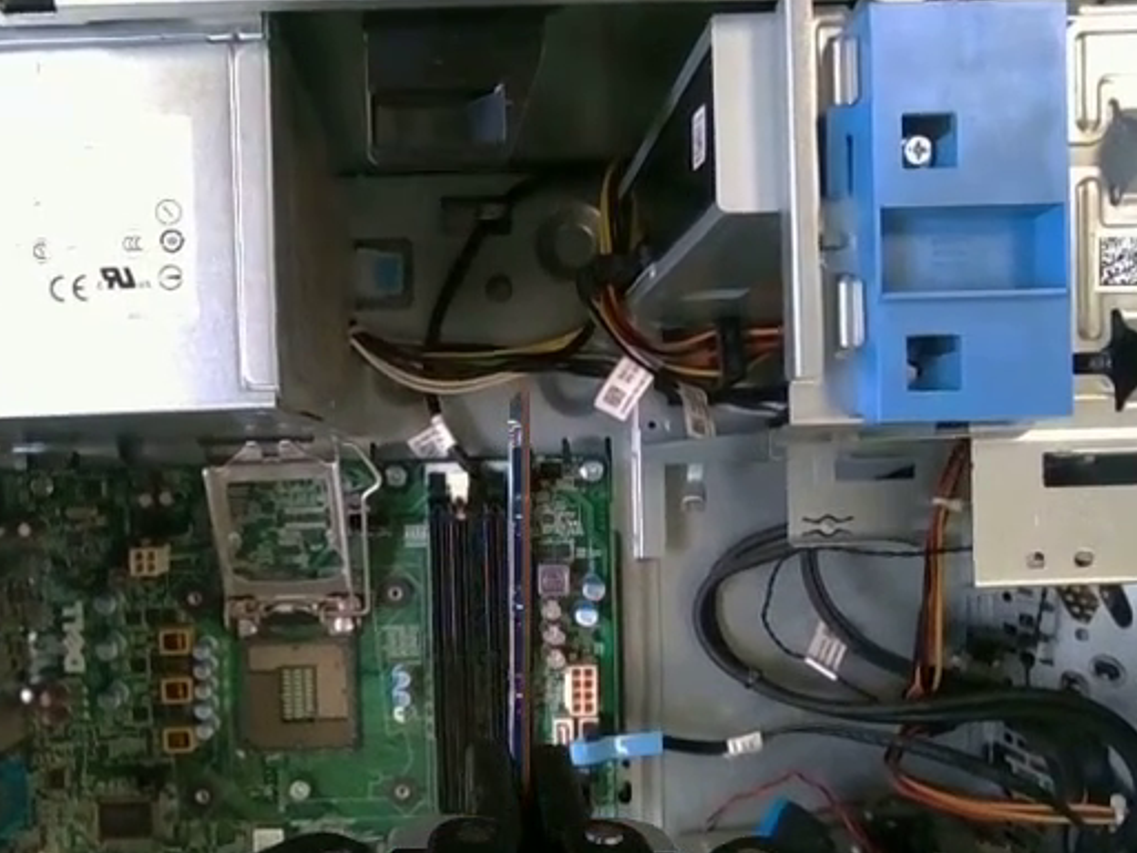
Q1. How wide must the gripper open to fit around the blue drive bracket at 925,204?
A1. 4.5 cm

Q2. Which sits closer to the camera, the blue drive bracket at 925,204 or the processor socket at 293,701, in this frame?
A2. the blue drive bracket

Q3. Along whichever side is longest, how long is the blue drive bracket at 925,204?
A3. 8.1 cm

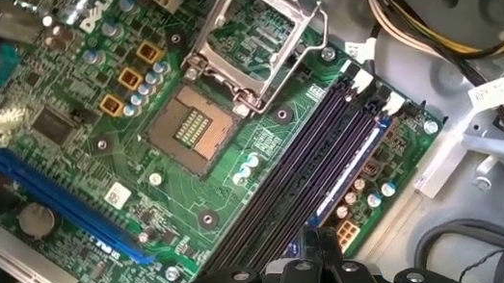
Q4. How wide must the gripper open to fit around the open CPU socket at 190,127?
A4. 4.0 cm

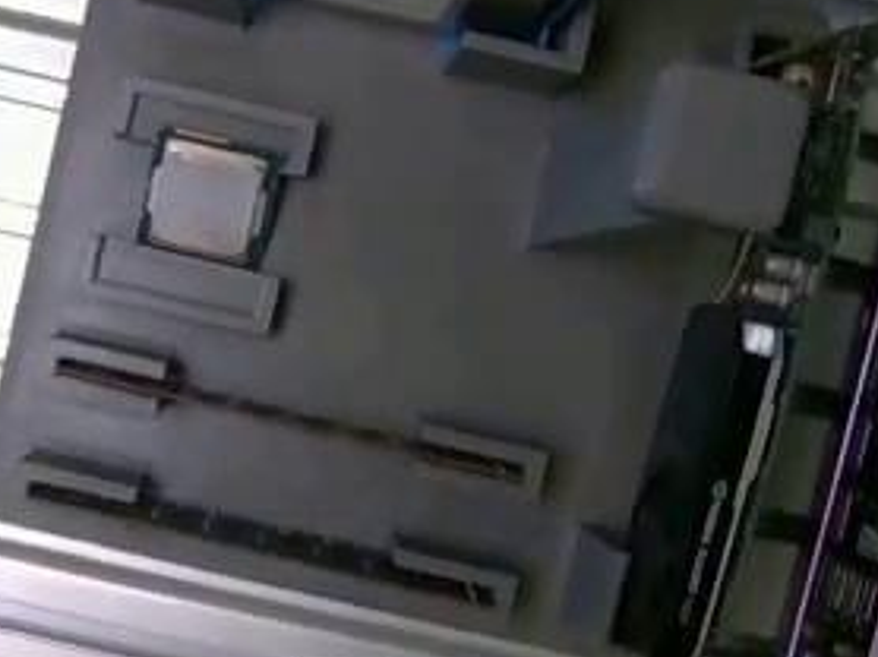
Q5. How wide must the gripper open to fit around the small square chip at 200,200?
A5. 3.6 cm

